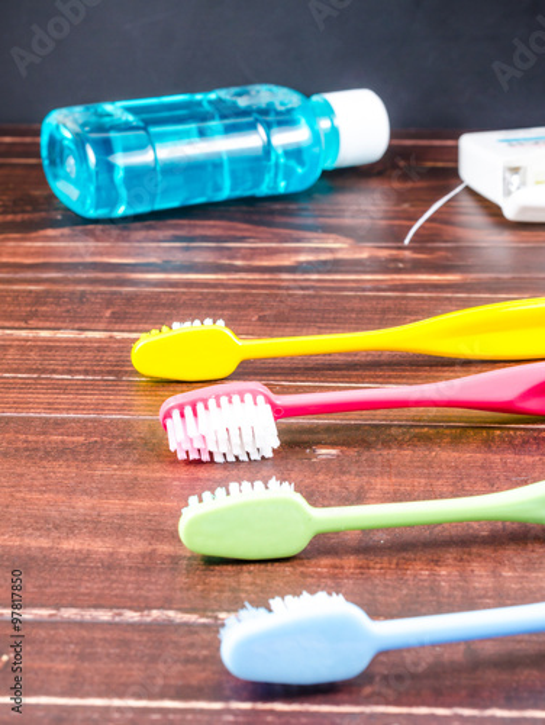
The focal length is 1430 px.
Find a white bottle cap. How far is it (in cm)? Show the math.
Position in the image: (360, 126)
Edges: (352, 90), (365, 163)
Apparent span = √((365 − 352)² + (163 − 90)²) = 74 px
Physical span ≈ 2.9 cm
Distance = focal length × physical span ÷ apparent span = 1430 × 2.9 ÷ 74 = 56.0 cm
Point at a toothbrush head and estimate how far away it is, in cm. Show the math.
Position in the image: (299, 641)
Edges: (221, 645), (374, 635)
Apparent span = √((374 − 221)² + (645 − 635)²) = 153 px
Physical span ≈ 3.5 cm
Distance = focal length × physical span ÷ apparent span = 1430 × 3.5 ÷ 153 = 32.7 cm
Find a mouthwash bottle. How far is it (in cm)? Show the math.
Position in the image: (205, 147)
Edges: (45, 164), (387, 126)
Apparent span = √((387 − 45)² + (164 − 126)²) = 344 px
Physical span ≈ 13.4 cm
Distance = focal length × physical span ÷ apparent span = 1430 × 13.4 ÷ 344 = 55.7 cm
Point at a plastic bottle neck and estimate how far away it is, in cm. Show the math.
Position in the image: (326, 129)
Edges: (319, 94), (334, 167)
Apparent span = √((334 − 319)² + (167 − 94)²) = 75 px
Physical span ≈ 2.9 cm
Distance = focal length × physical span ÷ apparent span = 1430 × 2.9 ÷ 75 = 55.3 cm
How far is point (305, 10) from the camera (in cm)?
59.7
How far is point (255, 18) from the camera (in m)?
0.600
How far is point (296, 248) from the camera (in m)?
0.518
